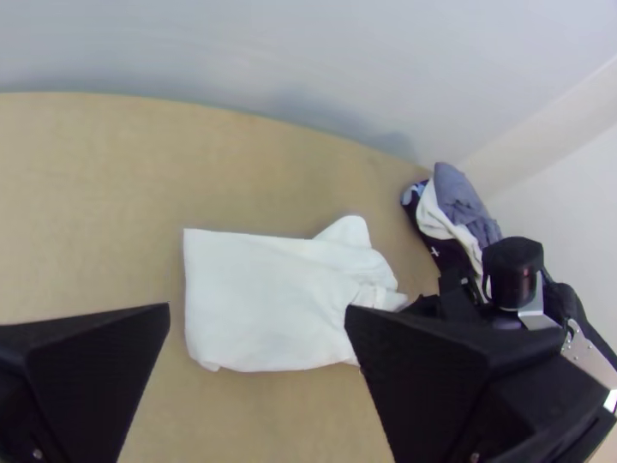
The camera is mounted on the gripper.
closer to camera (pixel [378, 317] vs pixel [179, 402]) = Pixel [378, 317].
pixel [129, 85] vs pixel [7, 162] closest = Pixel [7, 162].
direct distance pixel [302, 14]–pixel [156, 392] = 0.517 m.
